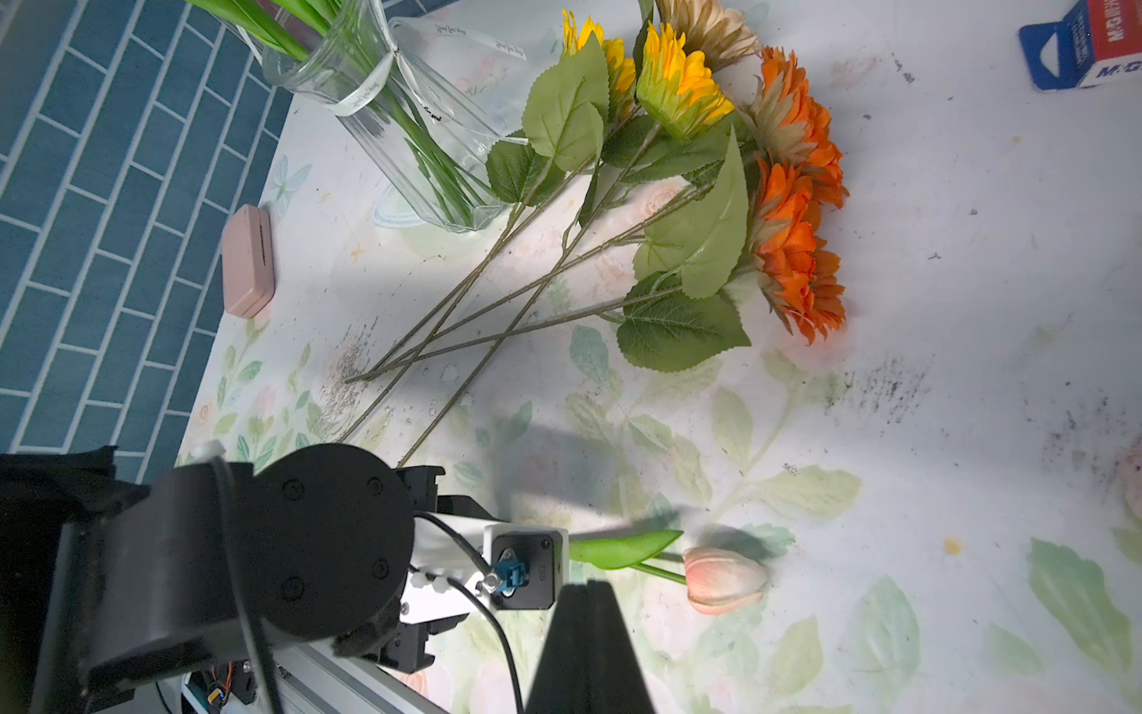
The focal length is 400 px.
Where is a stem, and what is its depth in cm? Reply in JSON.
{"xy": [652, 296], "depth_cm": 29.8}
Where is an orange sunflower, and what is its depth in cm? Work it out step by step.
Location: (791, 120)
Endpoints: (762, 74), (839, 207)
Apparent span = √((839 - 762)² + (207 - 74)²) = 154 px
Actual span ≈ 9.1 cm
Depth = focal length · actual span / apparent span = 400 · 9.1 / 154 = 23.6 cm
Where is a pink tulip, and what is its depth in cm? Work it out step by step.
Location: (727, 578)
Endpoints: (687, 583), (767, 575)
Apparent span = √((767 - 687)² + (583 - 575)²) = 80 px
Actual span ≈ 4.7 cm
Depth = focal length · actual span / apparent span = 400 · 4.7 / 80 = 23.5 cm
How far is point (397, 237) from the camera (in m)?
0.468
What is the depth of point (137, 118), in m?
0.552
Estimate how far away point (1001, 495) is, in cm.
20.9
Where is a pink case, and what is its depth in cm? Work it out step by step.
Location: (247, 246)
Endpoints: (244, 206), (250, 317)
Apparent span = √((250 - 244)² + (317 - 206)²) = 111 px
Actual span ≈ 16.0 cm
Depth = focal length · actual span / apparent span = 400 · 16.0 / 111 = 57.7 cm
